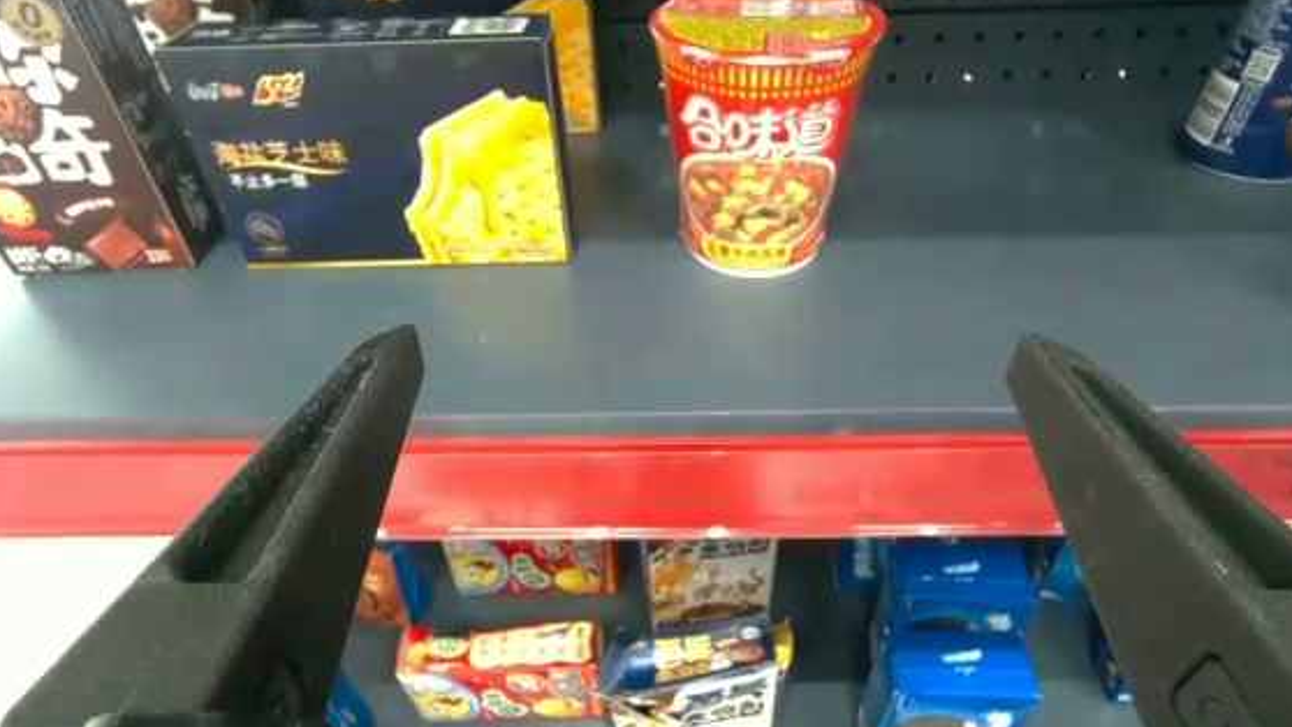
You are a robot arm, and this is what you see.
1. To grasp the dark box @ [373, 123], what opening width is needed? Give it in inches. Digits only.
4.1
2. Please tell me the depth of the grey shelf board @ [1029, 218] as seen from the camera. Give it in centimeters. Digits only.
37.9
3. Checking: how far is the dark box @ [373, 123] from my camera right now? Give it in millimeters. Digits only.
319
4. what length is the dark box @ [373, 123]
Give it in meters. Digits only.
0.160
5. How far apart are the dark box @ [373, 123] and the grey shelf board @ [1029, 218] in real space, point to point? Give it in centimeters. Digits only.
31.5
